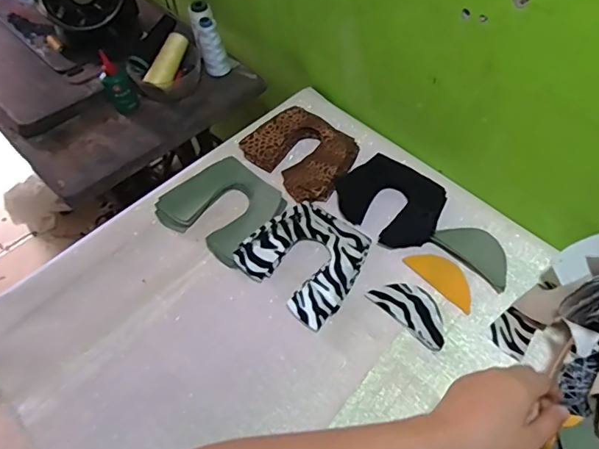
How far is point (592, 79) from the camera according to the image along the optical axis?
18.27 inches

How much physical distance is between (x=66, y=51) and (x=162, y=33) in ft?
0.610

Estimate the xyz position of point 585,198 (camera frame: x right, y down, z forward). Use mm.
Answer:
(363, -31, 560)

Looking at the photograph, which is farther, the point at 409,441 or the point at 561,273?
the point at 561,273

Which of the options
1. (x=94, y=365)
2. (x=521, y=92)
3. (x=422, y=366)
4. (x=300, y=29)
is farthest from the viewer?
(x=300, y=29)

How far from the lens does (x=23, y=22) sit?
1023 millimetres

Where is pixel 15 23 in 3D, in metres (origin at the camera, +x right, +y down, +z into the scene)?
(-0.555, -0.409, 1.027)

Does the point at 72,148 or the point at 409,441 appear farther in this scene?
the point at 72,148

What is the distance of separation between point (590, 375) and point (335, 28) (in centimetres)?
57.6

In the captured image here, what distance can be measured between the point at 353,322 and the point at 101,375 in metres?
0.306

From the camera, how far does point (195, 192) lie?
2.506ft

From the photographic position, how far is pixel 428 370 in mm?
592

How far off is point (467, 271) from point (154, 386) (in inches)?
16.49

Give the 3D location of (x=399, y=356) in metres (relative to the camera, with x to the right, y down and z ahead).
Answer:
(0.127, 0.160, 0.607)

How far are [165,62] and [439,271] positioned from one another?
1.945 ft

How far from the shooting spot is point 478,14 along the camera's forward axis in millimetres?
505

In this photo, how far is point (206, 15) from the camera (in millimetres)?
866

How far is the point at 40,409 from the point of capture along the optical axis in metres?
0.638

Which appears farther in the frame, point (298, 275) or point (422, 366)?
point (298, 275)

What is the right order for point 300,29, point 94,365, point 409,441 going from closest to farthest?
point 409,441 → point 94,365 → point 300,29

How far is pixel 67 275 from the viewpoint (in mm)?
723

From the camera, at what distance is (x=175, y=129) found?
34.11 inches

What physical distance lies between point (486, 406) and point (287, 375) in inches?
12.23
